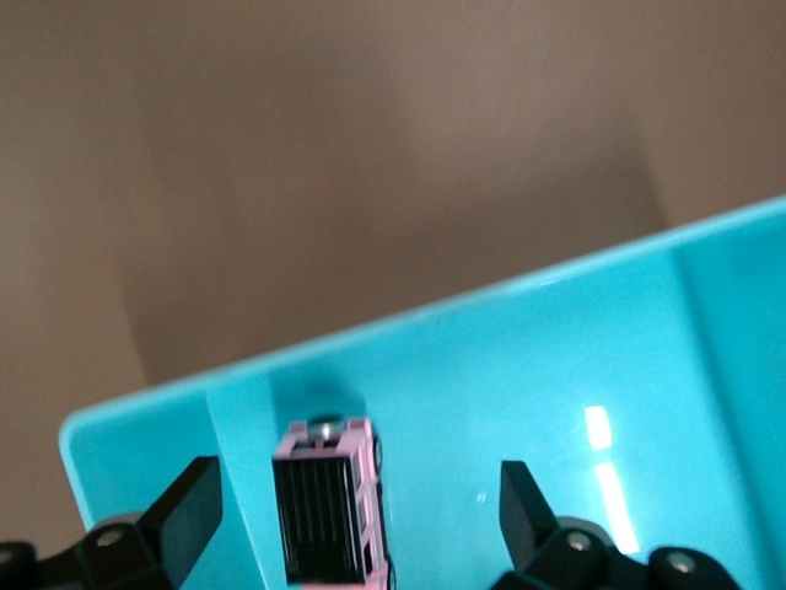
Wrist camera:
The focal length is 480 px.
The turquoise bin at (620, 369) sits 6.9 inches from the gripper's fingertips.
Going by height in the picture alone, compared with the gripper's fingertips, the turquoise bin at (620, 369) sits higher.
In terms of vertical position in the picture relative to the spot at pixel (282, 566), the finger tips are further up.
